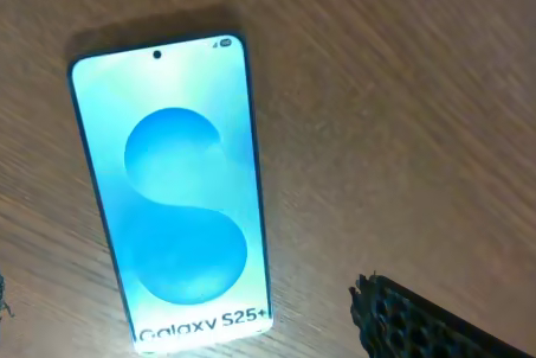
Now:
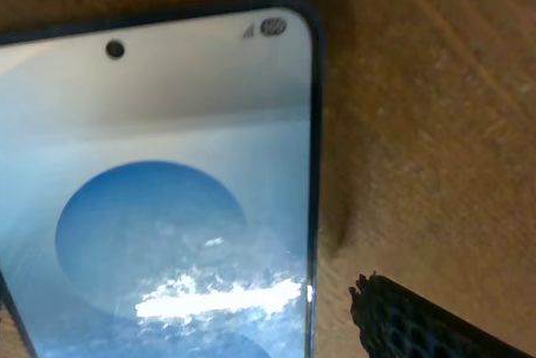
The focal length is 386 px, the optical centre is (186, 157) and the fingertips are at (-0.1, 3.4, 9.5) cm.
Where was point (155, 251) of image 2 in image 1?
[175, 164]
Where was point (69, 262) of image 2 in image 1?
[130, 167]
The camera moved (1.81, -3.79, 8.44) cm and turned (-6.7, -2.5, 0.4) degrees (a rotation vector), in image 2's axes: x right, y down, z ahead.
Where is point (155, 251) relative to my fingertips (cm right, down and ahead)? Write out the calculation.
Match in image 1: (175, 164)
Lens distortion: small
With the camera's turn undone = (175, 164) rotated by (6.7, 2.5, -0.4) degrees = (192, 119)
Parallax in y = 119 − 251 = -132 px
Pixels from centre = 119 − 157 = -38 px
Depth = (focal length × move down − pixels from centre × move ahead) ÷ parallax = (386 × (-3.79) − (-38) × 8.44) ÷ (-132) = (-1462.94 − (-320.72)) ÷ (-132) = -1142.22 ÷ (-132) = 8.7 cm
Right of the camera = (x − centre x) × depth ÷ focal length = (155 − 186) × 8.7 ÷ 386 = -0.7 cm
Down from the camera = (y − centre y) × depth ÷ focal length = (251 − 157) × 8.7 ÷ 386 = 2.1 cm
From the fingertips = (right, down, depth) − fingertips = (-0.7, 2.1, 8.7) − (-0.1, 3.4, 9.5) = (-0.6, -1.3, -0.8) cm
Would closing now pinch that exact spot? maybe
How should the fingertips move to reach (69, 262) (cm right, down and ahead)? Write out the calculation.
Match in image 1: (130, 167)
Lens distortion: small
With the camera's turn undone = (130, 167) rotated by (6.7, 2.5, -0.4) degrees = (147, 122)
Parallax in y = 122 − 262 = -140 px
Pixels from centre = 122 − 157 = -35 px
Depth = (focal length × move down − pixels from centre × move ahead) ÷ parallax = (386 × (-3.79) − (-35) × 8.44) ÷ (-140) = (-1462.94 − (-295.4)) ÷ (-140) = -1167.54 ÷ (-140) = 8.3 cm
Right of the camera = (x − centre x) × depth ÷ focal length = (69 − 186) × 8.3 ÷ 386 = -2.5 cm
Down from the camera = (y − centre y) × depth ÷ focal length = (262 − 157) × 8.3 ÷ 386 = 2.3 cm
From the fingertips = (right, down, depth) − fingertips = (-2.5, 2.3, 8.3) − (-0.1, 3.4, 9.5) = (-2.4, -1.1, -1.2) cm
Would closing now pinch that exact spot? maybe
